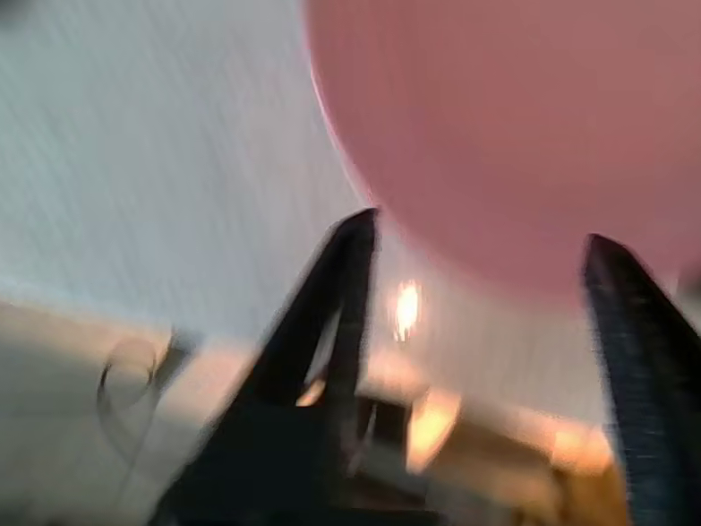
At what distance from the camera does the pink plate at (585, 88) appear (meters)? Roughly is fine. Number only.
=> 0.20
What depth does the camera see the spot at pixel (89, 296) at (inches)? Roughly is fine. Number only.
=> 10
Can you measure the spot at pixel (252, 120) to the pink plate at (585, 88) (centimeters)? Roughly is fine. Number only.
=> 12
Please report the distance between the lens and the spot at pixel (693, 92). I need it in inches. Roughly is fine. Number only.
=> 8
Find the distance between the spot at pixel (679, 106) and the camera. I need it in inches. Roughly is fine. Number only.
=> 8
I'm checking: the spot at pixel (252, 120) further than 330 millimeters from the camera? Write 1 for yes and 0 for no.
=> 0
